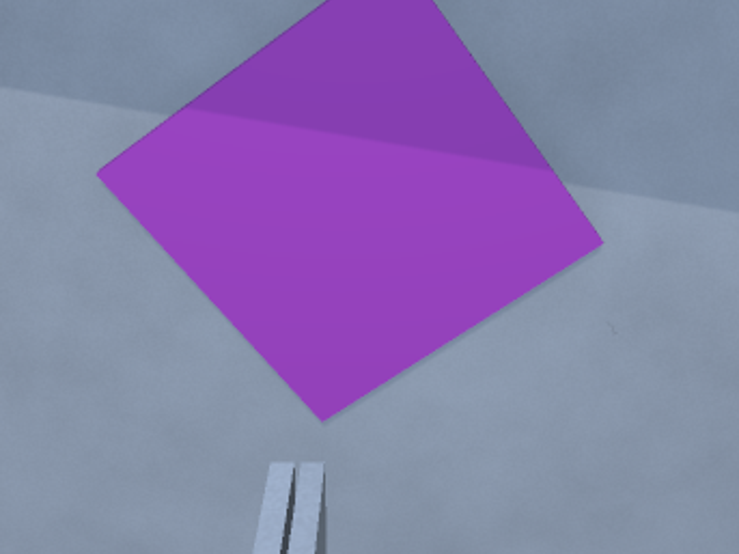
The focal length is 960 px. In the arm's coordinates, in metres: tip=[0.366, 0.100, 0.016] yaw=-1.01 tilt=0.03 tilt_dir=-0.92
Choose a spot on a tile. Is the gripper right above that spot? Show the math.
Tile: pixel (354, 192)
Where the gripper would land: (328, 202)
Offset right in the image ~ 0.006 m
Offset up in the image ~ 0.002 m
Image right, in the arm's axes = (cos(yaw), sin(yaw)) = (cos(-1.01), sin(-1.01)) = (0.532, -0.847)
Image up, in the arm's axes = (-sin(yaw), cos(yaw)) = (0.847, 0.532)
Move = offset right * image right + offset up * image up = 0.006 * (0.532, -0.847) + 0.002 * (0.847, 0.532) = (0.005, -0.004) m
Goal = tip + move = (0.366, 0.100) + (0.005, -0.004) = (0.371, 0.096) m
Length of the move = sqrt(0.005**2 + (-0.004)**2) = 0.006 m
Lined up (within 0.02 m)? 0.006 < 0.02, so yes
